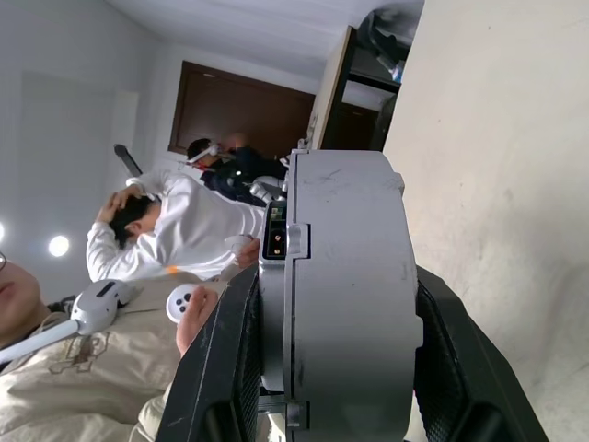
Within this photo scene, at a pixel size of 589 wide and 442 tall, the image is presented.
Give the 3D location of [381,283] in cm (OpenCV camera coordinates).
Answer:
(1.8, 1.2, 7.0)

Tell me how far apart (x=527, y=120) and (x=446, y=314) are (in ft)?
0.898

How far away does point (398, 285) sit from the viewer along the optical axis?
2.76 inches

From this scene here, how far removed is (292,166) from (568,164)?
0.222 metres

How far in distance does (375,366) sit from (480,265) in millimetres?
259

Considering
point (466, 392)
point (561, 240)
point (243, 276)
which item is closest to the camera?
point (466, 392)

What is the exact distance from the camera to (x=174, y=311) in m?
0.516

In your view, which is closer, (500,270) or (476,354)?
(476,354)

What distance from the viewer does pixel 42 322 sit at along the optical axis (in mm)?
639

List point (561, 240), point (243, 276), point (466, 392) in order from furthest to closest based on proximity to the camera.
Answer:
point (561, 240) → point (243, 276) → point (466, 392)

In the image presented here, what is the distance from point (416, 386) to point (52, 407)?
0.623m

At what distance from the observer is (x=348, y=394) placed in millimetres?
69

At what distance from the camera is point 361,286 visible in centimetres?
7.0

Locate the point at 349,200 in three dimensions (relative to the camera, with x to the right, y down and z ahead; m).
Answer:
(0.013, -0.005, 0.083)

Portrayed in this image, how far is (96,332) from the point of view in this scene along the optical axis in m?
0.639

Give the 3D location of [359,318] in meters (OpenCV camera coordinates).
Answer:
(0.013, 0.018, 0.068)

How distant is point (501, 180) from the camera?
29.1 centimetres

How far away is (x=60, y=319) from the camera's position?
2.139 ft

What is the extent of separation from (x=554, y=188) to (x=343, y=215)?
224 millimetres

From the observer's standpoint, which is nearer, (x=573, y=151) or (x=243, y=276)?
(x=243, y=276)

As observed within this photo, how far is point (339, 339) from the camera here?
68 millimetres

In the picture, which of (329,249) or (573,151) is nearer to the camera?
(329,249)
